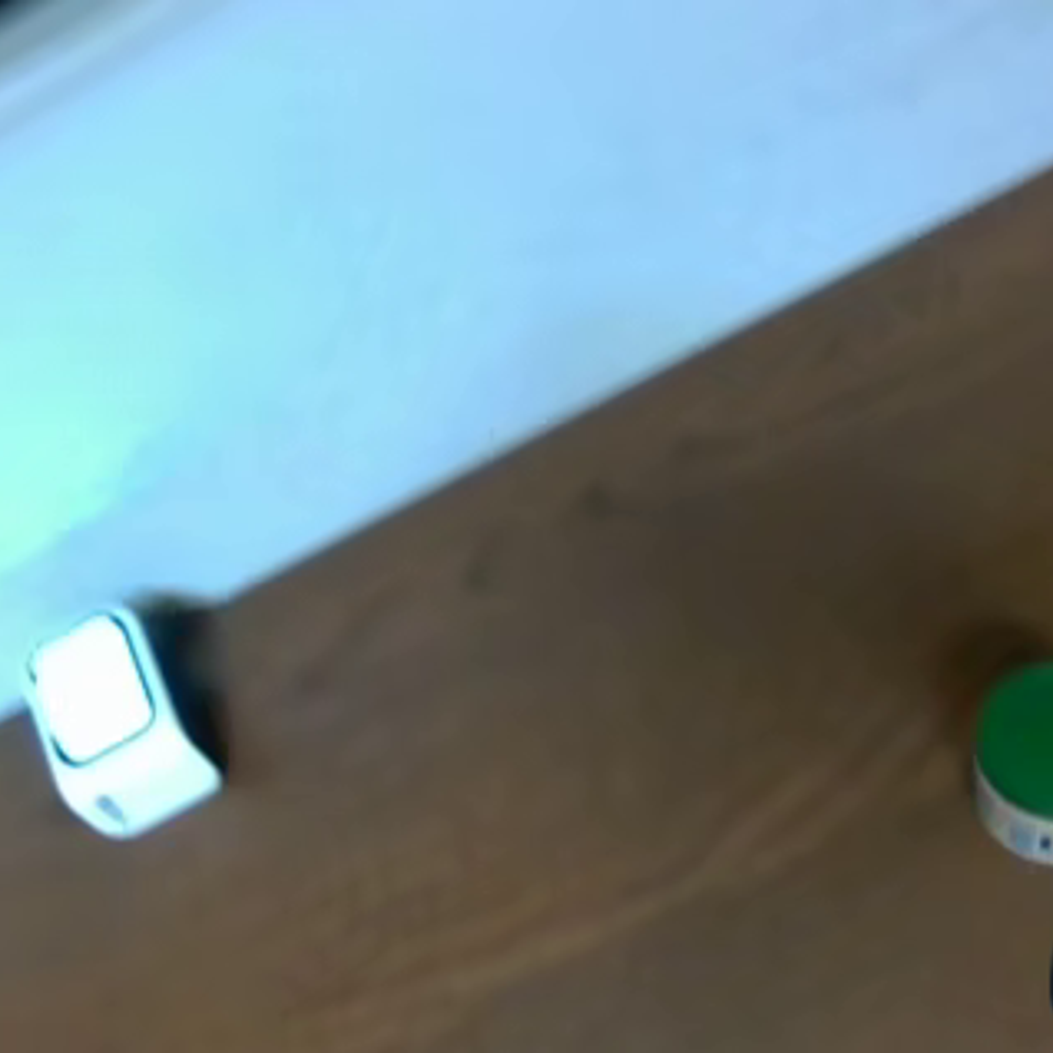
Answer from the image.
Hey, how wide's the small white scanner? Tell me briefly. Roughly 8.6 centimeters.
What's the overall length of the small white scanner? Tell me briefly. It's about 13.3 centimeters long.
